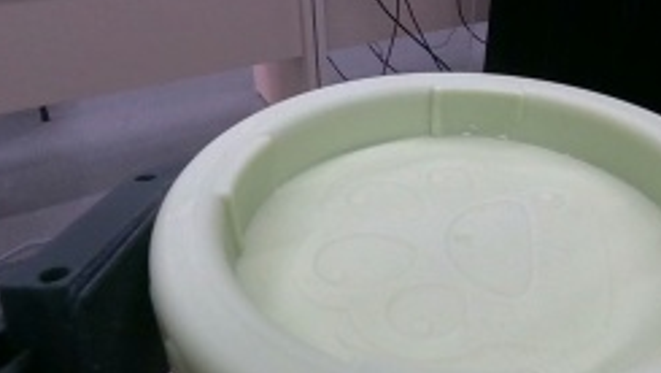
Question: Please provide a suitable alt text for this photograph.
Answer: A close view of a pale, round, rimmed object with faint raised outlines on its inner surface, with office-like furnishings behind it.

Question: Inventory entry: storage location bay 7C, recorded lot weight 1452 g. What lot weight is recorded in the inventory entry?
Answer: 1452 g

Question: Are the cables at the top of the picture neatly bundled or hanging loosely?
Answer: The cables are hanging loosely.

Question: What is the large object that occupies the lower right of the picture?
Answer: It is a pale green, round, shallow dish-like object with a thick raised rim.

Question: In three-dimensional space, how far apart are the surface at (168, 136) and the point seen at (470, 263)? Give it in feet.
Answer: 6.3

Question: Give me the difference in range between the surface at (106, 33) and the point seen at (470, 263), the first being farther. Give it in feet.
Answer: 4.2

